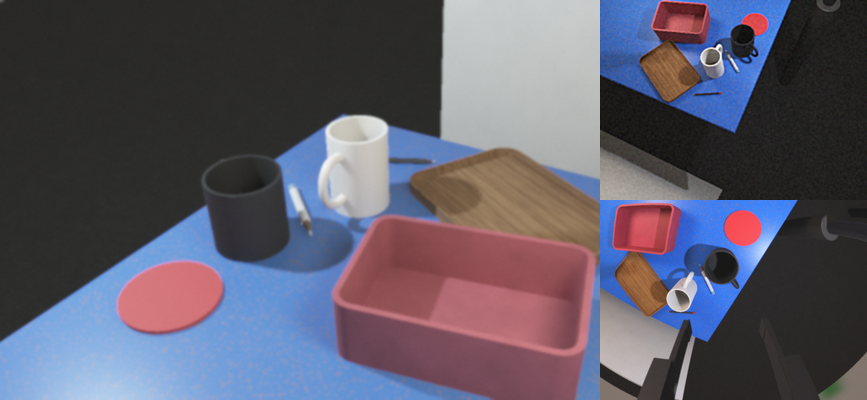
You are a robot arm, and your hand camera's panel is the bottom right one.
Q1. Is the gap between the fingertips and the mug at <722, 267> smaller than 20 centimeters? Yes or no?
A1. no

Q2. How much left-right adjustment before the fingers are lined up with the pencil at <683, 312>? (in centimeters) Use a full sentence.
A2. Compared with the fingertips, the pencil at <683, 312> sits off to the side by 14.0 centimeters left.

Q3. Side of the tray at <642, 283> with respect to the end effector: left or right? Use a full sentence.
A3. To bring the tool in line with the tray at <642, 283>, nudge it left.

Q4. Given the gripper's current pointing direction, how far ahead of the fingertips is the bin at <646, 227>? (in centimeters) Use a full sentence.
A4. To be level with the bin at <646, 227>, the gripper must still advance 27.1 centimeters.

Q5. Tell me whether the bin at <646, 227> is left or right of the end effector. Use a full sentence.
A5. Aligning the TCP with the bin at <646, 227> requires a shift to the left.

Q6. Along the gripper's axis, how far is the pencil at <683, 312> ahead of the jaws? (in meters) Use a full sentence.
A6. In the gripper's forward direction, the gap from the tips to the pencil at <683, 312> measures 0.265 meters.

